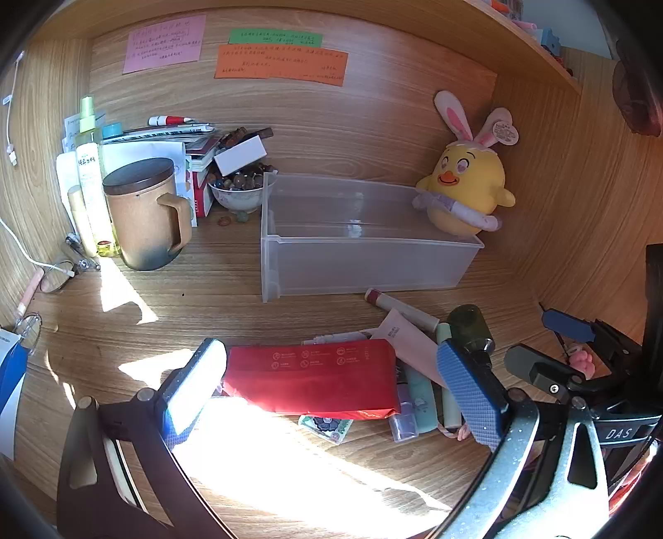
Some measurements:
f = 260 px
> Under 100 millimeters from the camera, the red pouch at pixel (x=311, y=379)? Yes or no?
No
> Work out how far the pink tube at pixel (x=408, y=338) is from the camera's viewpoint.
Approx. 195 millimeters
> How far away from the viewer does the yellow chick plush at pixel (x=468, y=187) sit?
Approx. 356 millimeters
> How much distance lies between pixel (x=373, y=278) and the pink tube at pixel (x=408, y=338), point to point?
Approx. 89 millimeters
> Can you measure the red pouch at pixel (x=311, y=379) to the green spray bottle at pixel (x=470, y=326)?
Approx. 158 millimeters
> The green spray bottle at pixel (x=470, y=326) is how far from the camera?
Approx. 215 millimeters
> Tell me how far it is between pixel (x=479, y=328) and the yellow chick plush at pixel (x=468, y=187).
Approx. 253 millimeters
